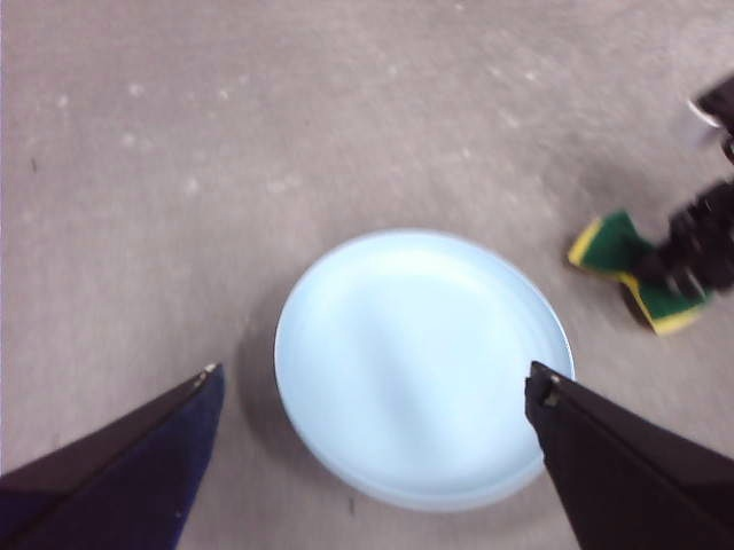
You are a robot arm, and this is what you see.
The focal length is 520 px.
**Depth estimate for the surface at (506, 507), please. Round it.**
13 inches

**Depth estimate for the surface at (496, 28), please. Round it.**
26 inches

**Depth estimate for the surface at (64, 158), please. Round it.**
18 inches

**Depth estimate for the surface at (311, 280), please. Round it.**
15 inches

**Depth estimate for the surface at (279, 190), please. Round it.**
18 inches

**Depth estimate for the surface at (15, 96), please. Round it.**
19 inches

